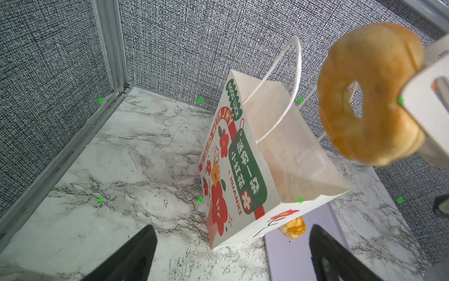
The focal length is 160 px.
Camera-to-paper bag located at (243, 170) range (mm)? 202
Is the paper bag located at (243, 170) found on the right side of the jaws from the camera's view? Yes.
